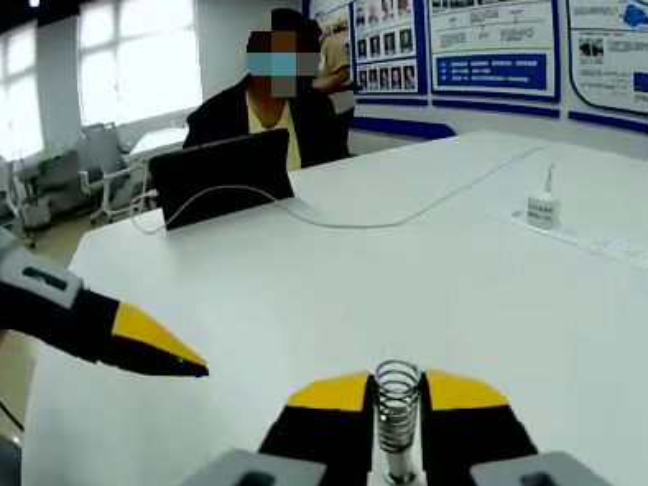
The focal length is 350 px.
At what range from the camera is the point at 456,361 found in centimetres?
21.5

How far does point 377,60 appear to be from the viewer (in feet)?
10.174

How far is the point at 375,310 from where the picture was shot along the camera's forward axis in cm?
28.4

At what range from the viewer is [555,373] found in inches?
7.07

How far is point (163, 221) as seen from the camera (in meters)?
0.571

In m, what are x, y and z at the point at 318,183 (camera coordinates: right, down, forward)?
(-0.012, -0.110, 0.641)

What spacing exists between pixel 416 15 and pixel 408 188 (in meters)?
2.681

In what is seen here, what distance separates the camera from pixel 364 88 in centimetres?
346.5

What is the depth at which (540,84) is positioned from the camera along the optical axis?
5.674 ft

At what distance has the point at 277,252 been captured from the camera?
0.408 meters

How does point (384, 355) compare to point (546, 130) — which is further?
point (546, 130)

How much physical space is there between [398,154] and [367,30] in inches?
117.77

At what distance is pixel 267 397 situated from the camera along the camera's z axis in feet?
0.702

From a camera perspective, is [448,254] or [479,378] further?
[448,254]

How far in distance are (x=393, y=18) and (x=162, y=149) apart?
233.9cm

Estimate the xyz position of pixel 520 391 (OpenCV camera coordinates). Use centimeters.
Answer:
(11.6, 9.7, 17.7)

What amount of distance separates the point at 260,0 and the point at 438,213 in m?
4.929

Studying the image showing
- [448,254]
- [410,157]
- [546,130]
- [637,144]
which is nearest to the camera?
[448,254]

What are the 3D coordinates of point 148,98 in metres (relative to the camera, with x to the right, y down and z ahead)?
(-2.391, -1.763, 3.834)

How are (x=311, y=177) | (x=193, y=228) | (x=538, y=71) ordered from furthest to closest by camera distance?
(x=538, y=71) > (x=311, y=177) > (x=193, y=228)

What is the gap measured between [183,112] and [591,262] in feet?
15.532

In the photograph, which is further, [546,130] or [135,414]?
[546,130]

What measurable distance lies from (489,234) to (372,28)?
133.30 inches
